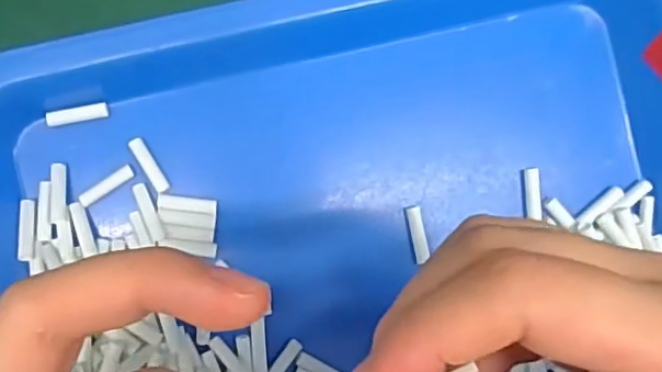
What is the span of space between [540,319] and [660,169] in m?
0.18

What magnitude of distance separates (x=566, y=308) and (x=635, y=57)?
186 millimetres

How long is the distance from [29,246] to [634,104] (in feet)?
0.79

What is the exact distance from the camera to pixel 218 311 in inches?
4.87

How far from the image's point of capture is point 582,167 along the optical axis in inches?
11.45

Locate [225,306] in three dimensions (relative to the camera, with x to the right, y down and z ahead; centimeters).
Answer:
(-1.9, 2.2, 12.4)

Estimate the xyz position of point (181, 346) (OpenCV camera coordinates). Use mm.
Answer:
(-55, 59, 248)

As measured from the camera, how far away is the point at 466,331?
12.9 centimetres

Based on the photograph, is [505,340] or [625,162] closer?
[505,340]

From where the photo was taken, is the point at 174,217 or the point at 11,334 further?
the point at 174,217

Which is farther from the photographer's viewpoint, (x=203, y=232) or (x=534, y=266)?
(x=203, y=232)

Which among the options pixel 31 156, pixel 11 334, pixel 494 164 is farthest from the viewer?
pixel 494 164

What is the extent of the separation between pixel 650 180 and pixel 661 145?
1.5cm

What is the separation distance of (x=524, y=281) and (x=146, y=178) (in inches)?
6.56

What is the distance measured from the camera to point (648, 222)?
0.927 ft

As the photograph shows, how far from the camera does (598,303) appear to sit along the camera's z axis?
5.02 inches

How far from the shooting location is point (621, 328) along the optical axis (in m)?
0.13

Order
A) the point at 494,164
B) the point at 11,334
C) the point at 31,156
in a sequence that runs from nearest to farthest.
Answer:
1. the point at 11,334
2. the point at 31,156
3. the point at 494,164

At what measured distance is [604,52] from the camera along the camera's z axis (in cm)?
28.7

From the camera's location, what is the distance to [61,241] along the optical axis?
247 millimetres

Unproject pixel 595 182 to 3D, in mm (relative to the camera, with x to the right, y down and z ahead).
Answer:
(108, -1, 288)

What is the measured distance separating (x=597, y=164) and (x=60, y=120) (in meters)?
0.22

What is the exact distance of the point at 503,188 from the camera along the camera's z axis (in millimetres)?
280
